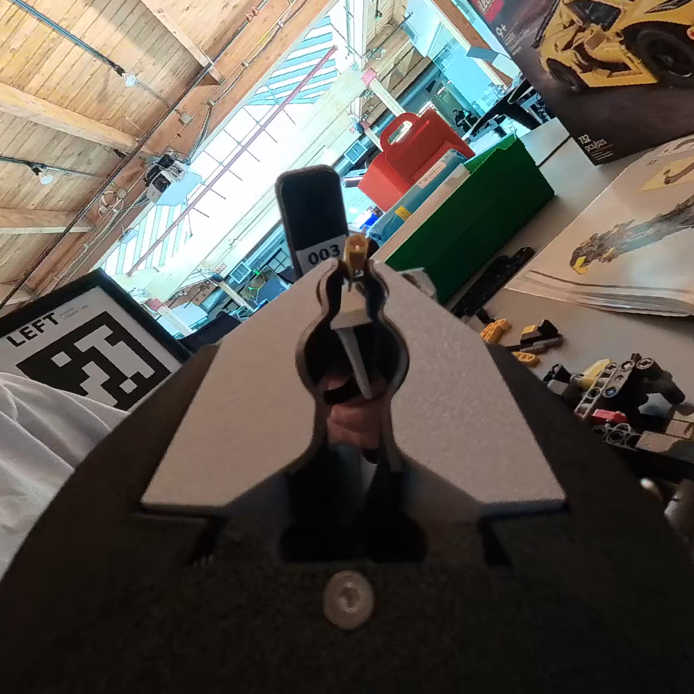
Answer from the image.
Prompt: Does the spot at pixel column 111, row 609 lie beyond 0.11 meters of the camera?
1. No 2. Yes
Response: 1

